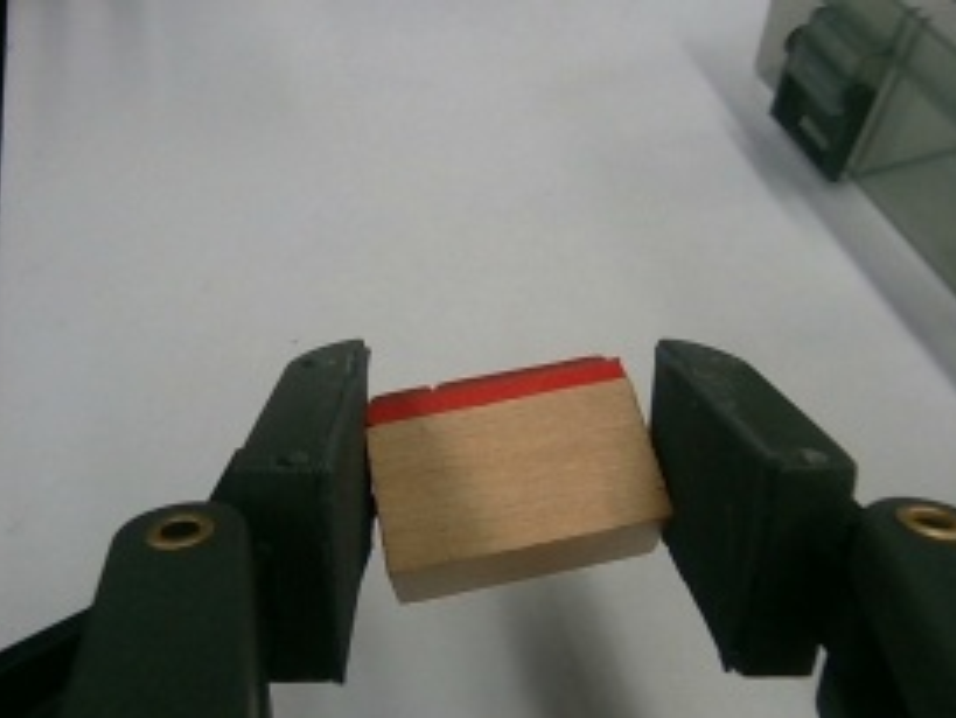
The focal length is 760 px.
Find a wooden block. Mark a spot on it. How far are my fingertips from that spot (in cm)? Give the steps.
Where the fingertips would meet: at (518, 464), depth ≈ 11.2 cm
Wooden block: at (516, 481), depth ≈ 8.8 cm
Forward = object depth - fingertip depth = 8.8 - 11.2 = -2.4 cm
Right of the fingertips ≈ -0.2 cm
Down from the fingertips ≈ 0.1 cm
Distance = sqrt(forward^2 + right^2 + down^2) = sqrt((-2.4)^2 + (-0.2)^2 + 0.1^2) = 2.4 cm
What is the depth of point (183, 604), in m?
0.060
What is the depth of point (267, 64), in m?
0.226
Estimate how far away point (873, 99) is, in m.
0.164
